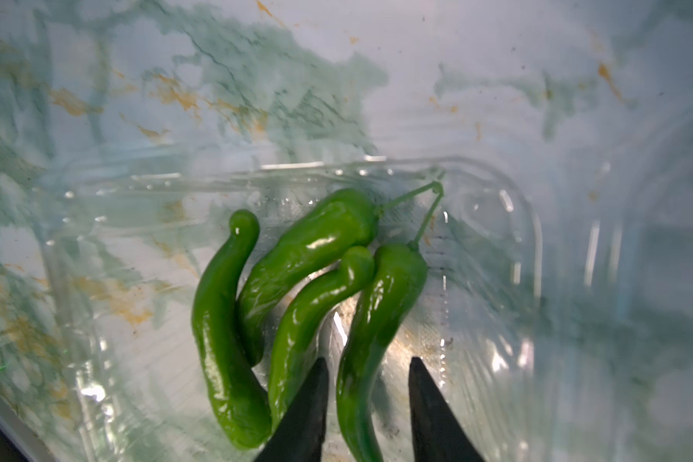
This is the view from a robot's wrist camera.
| TCP correction for the green pepper at pixel (x=340, y=283) | left: 1cm, up: 3cm |
